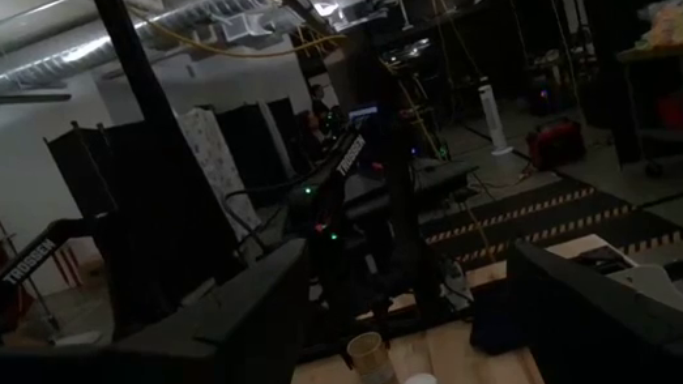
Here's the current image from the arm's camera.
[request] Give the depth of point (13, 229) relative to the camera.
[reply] 456 centimetres.
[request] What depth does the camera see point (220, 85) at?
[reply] 544 centimetres.
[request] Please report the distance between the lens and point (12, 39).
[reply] 399 centimetres.
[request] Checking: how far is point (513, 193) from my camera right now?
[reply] 364 centimetres.
